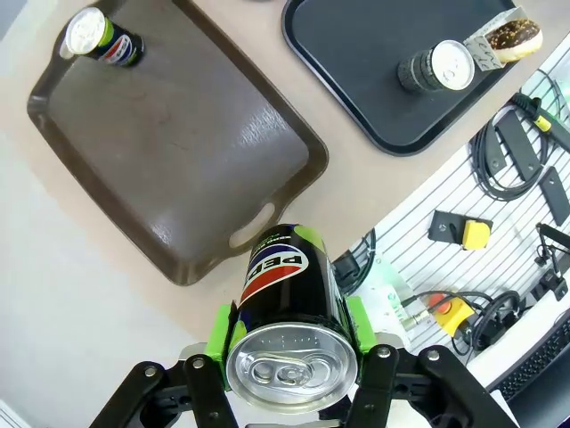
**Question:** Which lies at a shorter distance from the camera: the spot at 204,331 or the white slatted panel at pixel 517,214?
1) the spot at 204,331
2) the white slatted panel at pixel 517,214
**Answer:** 1

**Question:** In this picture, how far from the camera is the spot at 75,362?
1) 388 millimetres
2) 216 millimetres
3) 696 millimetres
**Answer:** 3

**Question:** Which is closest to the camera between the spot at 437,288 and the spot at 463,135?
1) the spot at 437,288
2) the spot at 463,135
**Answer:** 2

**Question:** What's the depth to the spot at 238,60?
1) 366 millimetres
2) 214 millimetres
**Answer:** 1

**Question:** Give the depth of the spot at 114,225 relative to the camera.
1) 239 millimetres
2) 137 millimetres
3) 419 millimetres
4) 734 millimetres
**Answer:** 3

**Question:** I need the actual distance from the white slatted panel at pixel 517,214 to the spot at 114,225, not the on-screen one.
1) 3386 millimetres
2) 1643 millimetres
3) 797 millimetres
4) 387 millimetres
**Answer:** 3

